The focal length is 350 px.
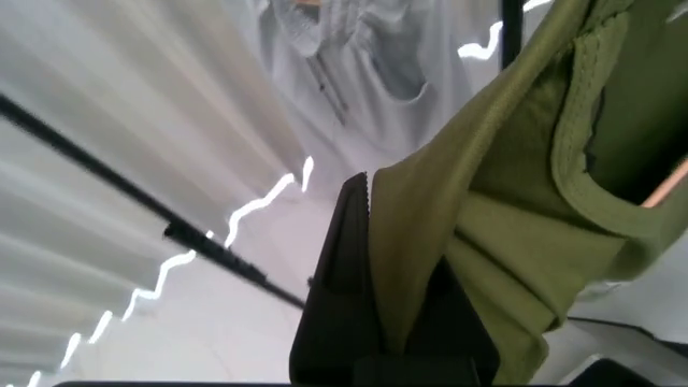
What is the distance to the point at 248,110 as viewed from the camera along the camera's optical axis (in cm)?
126.3

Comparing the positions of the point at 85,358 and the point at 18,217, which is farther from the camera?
the point at 85,358

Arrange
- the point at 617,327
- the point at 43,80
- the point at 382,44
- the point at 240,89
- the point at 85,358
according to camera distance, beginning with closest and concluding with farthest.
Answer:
1. the point at 382,44
2. the point at 617,327
3. the point at 43,80
4. the point at 240,89
5. the point at 85,358

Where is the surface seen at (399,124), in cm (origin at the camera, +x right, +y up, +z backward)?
(9.0, 11.3, -54.8)

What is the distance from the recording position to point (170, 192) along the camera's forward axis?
1296mm

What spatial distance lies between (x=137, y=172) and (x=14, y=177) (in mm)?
319

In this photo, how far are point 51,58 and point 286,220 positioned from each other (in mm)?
915

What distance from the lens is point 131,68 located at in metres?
0.997

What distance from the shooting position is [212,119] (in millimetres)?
1225

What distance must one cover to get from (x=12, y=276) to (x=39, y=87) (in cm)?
68.1

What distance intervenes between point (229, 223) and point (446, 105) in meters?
1.278

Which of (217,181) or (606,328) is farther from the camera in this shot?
(217,181)

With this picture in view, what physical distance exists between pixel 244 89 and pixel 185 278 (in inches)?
33.39

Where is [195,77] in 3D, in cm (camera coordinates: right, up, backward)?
(-47.1, 37.8, -110.2)

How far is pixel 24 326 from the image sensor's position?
1.286 meters

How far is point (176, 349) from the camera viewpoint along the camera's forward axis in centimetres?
131.6

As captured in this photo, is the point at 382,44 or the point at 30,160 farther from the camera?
the point at 30,160

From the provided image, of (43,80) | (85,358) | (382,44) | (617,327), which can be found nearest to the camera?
(382,44)

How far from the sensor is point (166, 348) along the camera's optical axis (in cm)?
133.6

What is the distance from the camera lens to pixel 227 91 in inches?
46.50

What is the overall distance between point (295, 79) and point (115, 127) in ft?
2.624

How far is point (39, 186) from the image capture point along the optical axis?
3.463ft

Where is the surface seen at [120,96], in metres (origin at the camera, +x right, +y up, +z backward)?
(-0.668, 0.301, -1.032)
